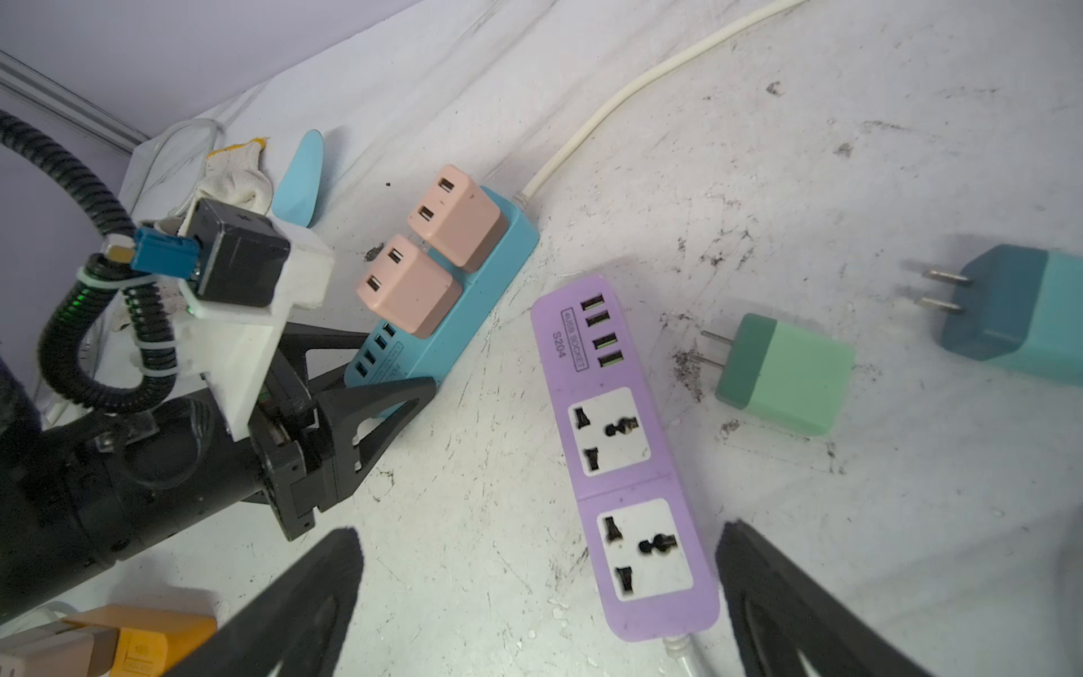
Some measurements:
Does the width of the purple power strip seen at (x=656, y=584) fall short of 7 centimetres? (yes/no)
yes
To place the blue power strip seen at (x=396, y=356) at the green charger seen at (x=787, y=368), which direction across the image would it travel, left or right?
right
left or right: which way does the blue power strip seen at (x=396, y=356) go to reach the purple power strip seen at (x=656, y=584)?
right
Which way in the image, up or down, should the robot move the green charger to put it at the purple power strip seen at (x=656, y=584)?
down
